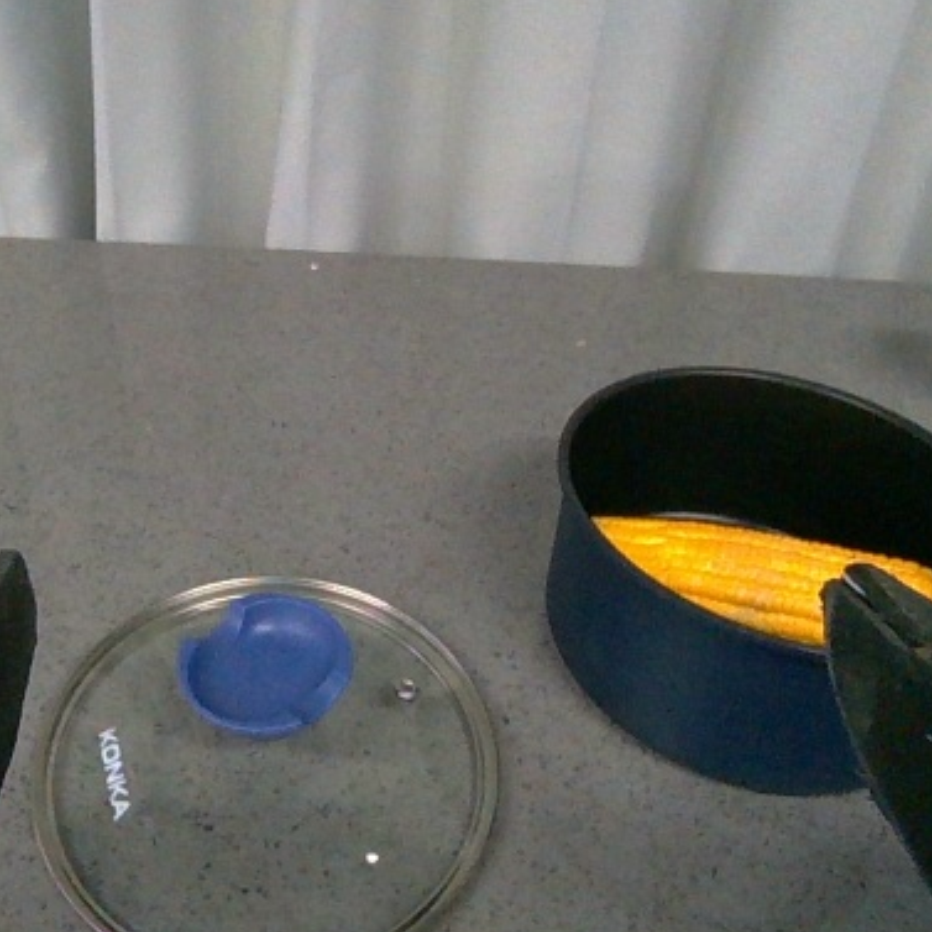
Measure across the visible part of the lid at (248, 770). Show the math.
Actual size: about 16.4 cm
Opposite edges: (38, 770), (498, 770)
Size in pixels = 498 - 38 = 460 px
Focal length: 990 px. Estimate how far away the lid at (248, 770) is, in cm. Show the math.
Depth = focal length * actual size / size in pixels = 990 * 16.4 / 460 = 35.3 cm
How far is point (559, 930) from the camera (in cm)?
30.7
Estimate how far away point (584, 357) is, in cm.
61.6
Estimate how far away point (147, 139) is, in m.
0.709
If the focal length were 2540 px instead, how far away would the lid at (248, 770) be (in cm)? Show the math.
Depth = focal length * actual size / size in pixels = 2540 * 16.4 / 460 = 90.6 cm
